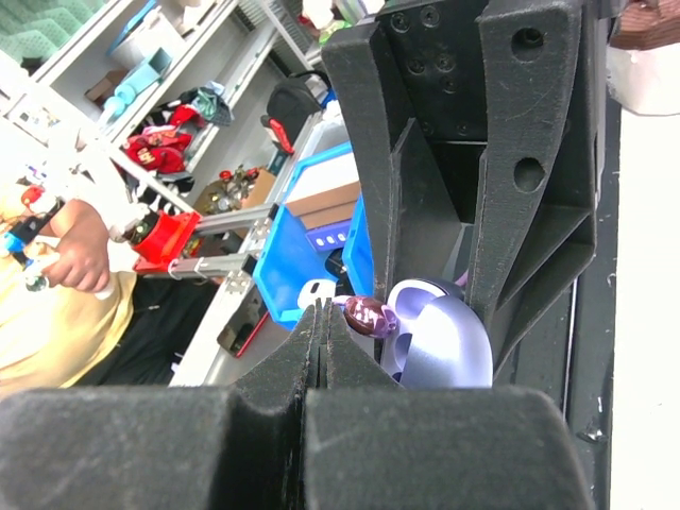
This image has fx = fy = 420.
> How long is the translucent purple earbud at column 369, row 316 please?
0.024 m
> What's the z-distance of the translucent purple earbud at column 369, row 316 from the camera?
0.140 m
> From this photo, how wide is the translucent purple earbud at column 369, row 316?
0.013 m
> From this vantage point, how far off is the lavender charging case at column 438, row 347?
0.111 m
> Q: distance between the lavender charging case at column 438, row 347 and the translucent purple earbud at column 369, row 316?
0.033 m
